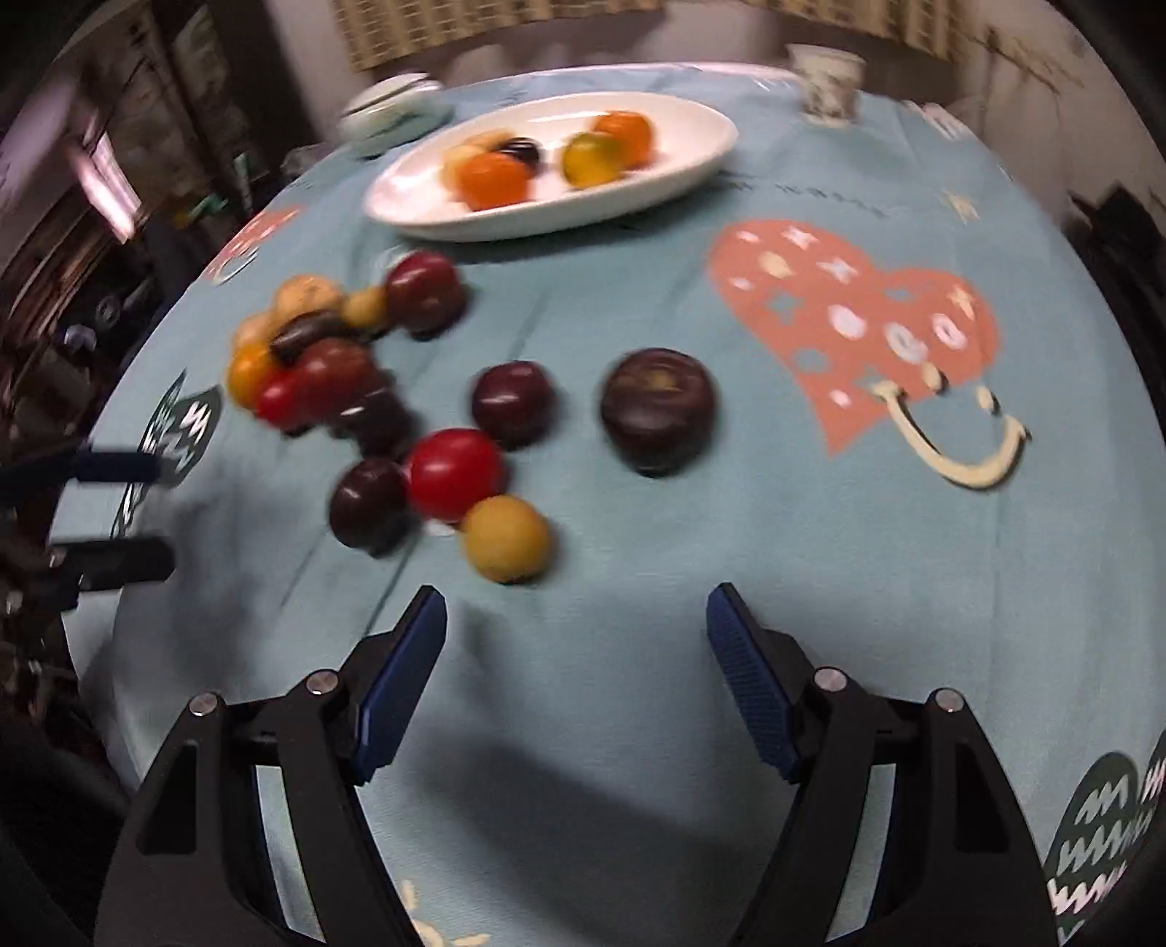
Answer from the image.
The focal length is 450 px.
Prompt: How much distance separates the camera from the small yellow fruit near (508, 540) (millimeters)? Just the number.
Response: 122

Prompt: How wide should I open the fingers to get around the small yellow fruit near (508, 540) (millimeters)? Just the number.
Response: 26

Prompt: How far is the plate from me, looking through this camera (millimeters)? Just the number.
Response: 241

